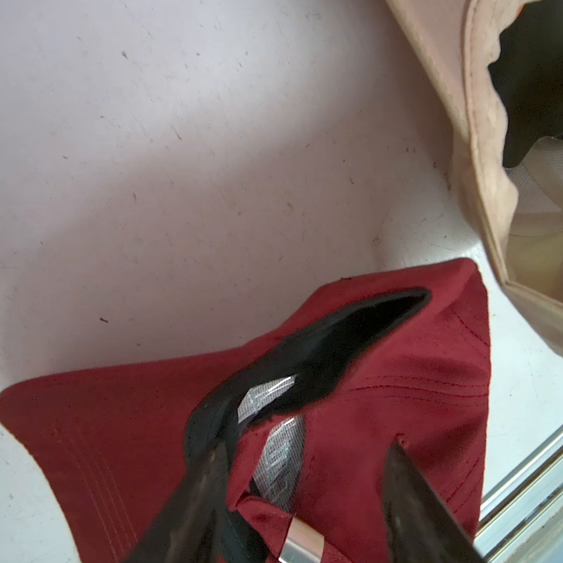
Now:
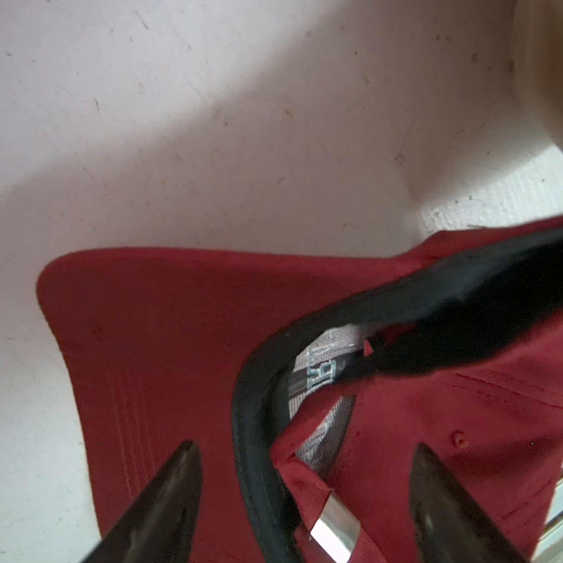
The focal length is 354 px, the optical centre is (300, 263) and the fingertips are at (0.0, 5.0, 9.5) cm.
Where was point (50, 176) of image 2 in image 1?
[90, 254]
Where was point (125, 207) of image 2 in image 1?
[151, 280]
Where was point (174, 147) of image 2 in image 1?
[195, 231]
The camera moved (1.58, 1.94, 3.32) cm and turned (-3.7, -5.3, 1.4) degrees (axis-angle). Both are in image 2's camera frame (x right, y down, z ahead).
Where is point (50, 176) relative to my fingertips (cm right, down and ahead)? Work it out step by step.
Same point in image 1: (90, 254)
Lens distortion: small
With the camera's turn undone = (90, 254) rotated by (3.7, 5.3, -1.4) degrees = (131, 237)
Shift in x = 131 − 50 = 81 px
Pixels from centre = 131 − 300 = -169 px
Depth = (focal length × move right − pixels from centre × move ahead) ÷ shift = (354 × 1.58 − (-169) × 3.32) ÷ 81 = (559.32 − (-561.08)) ÷ 81 = 1120.4 ÷ 81 = 13.8 cm
Right of the camera ≈ -9.7 cm
Down from the camera ≈ -3.2 cm
Offset = (right, down, depth) − fingertips = (-9.7, -3.2, 13.8) − (0.0, 5.0, 9.5) = (-9.7, -8.2, 4.3) cm
Between the fingers? no
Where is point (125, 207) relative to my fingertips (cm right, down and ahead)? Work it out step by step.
Same point in image 1: (151, 280)
Lens distortion: small
With the camera's turn undone = (151, 280) rotated by (3.7, 5.3, -1.4) degrees = (189, 260)
Shift in x = 189 − 125 = 64 px
Pixels from centre = 189 − 300 = -111 px
Depth = (focal length × move right − pixels from centre × move ahead) ÷ shift = (354 × 1.58 − (-111) × 3.32) ÷ 64 = (559.32 − (-368.52)) ÷ 64 = 927.84 ÷ 64 = 14.5 cm
Right of the camera ≈ -7.2 cm
Down from the camera ≈ -2.1 cm
Offset = (right, down, depth) − fingertips = (-7.2, -2.1, 14.5) − (0.0, 5.0, 9.5) = (-7.2, -7.1, 5.0) cm
Between the fingers? no
